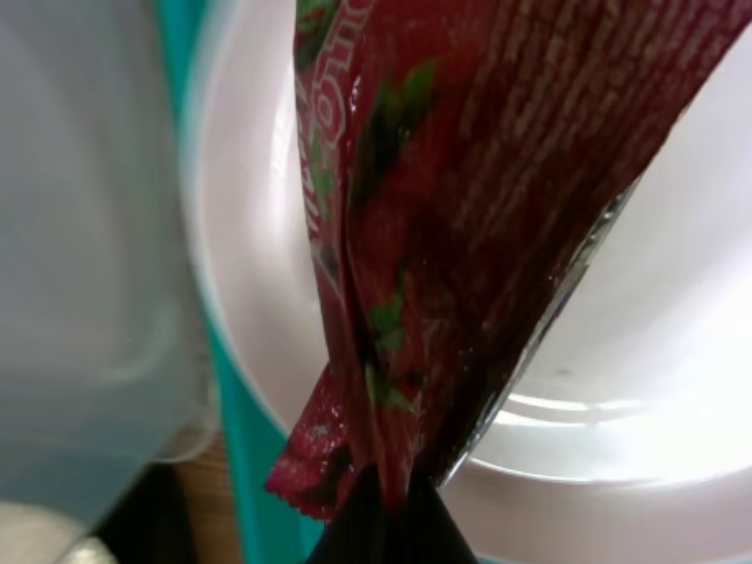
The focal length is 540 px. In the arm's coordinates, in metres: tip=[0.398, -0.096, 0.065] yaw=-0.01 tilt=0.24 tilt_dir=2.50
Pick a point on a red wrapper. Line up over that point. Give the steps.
Red wrapper: at (490, 108)
Going straight down, the gripper lands at: (433, 355)
Gap right in the image ≈ 0.012 m
Gap up in the image ≈ 0.065 m
Image right, in the arm's axes = (cos(yaw), sin(yaw)) = (cos(-0.01), sin(-0.01)) = (1.000, -0.010)
Image up, in the arm's axes = (-sin(yaw), cos(yaw)) = (0.010, 1.000)
Move = gap right · image right + gap up · image up = 0.012 · (1.000, -0.010) + 0.065 · (0.010, 1.000) = (0.013, 0.065) m
Goal = tip + move = (0.398, -0.096) + (0.013, 0.065) = (0.411, -0.031) m
Distance to move = √(0.013² + 0.065²) = 0.066 m
Lined up to begin with (within 0.02 m)? 0.066 ≥ 0.02, so no
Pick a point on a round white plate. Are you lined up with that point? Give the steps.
Round white plate: at (703, 440)
Going straight down, the gripper lands at: (433, 355)
Gap right in the image ≈ 0.073 m
Gap up in the image ≈ -0.016 m
Image right, in the arm's axes = (cos(yaw), sin(yaw)) = (cos(-0.01), sin(-0.01)) = (1.000, -0.010)
Image up, in the arm's axes = (-sin(yaw), cos(yaw)) = (0.010, 1.000)
Move = gap right · image right + gap up · image up = 0.073 · (1.000, -0.010) + (-0.016) · (0.010, 1.000) = (0.073, -0.017) m
Goal = tip + move = (0.398, -0.096) + (0.073, -0.017) = (0.471, -0.113) m
Distance to move = √(0.073² + (-0.017)²) = 0.075 m
Lined up (within 0.02 m)? 0.075 ≥ 0.02, so no
